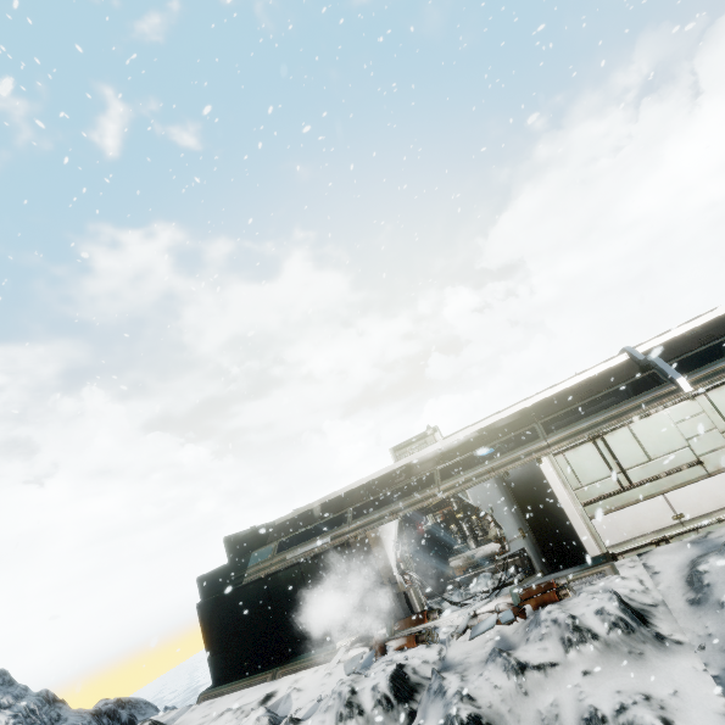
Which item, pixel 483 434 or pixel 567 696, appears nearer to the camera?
pixel 567 696

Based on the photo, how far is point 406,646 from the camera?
33.7 ft

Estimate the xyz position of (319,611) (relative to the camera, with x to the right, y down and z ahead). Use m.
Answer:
(-1.42, 8.27, 13.16)

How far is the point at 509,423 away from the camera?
13.7 m

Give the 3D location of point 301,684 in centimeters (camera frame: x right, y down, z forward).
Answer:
(-175, 925, 1144)

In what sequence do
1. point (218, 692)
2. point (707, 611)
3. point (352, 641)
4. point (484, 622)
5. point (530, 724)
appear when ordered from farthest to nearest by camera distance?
point (218, 692) → point (352, 641) → point (484, 622) → point (707, 611) → point (530, 724)

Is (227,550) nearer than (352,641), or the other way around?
(352,641)

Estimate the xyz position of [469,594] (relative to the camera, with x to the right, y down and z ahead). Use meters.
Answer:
(3.11, 6.73, 11.43)

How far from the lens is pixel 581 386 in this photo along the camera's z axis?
42.8 ft

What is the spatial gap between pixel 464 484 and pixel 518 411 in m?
3.72

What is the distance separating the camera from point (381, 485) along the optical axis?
15344 millimetres

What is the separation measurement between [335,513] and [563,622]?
9602 millimetres

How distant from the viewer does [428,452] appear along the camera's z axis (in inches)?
610

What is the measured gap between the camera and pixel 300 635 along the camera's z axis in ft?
43.8

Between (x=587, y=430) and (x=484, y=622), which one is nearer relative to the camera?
(x=484, y=622)

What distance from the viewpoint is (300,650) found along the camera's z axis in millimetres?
13263

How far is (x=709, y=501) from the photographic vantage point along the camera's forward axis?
9.21 m

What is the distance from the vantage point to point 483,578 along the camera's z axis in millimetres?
11825

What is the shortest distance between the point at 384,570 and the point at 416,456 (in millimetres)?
4646

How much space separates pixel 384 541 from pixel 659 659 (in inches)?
279

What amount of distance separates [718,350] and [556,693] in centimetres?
1457

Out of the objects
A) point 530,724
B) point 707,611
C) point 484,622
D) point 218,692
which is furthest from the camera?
point 218,692

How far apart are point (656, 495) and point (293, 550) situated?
1165 centimetres
